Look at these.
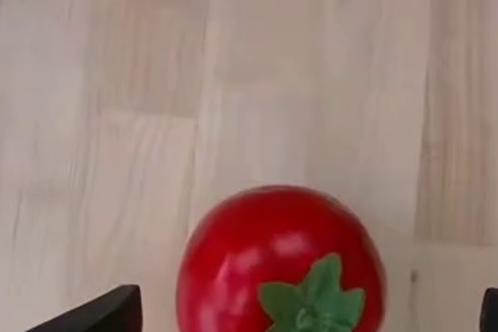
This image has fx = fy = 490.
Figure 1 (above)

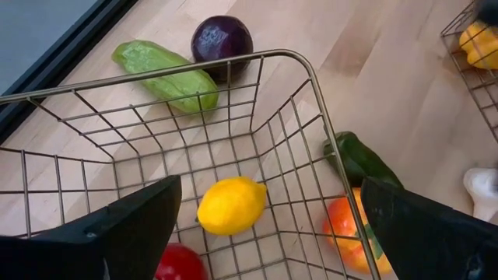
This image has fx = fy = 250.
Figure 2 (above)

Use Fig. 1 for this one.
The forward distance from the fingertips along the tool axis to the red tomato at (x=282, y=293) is 2.3 cm.
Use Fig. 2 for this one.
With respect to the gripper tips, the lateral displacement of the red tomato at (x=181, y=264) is 7.1 cm to the left.
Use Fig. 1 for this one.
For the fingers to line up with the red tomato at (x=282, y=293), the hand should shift 0.2 cm to the left.
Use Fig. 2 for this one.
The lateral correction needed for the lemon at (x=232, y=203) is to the left.
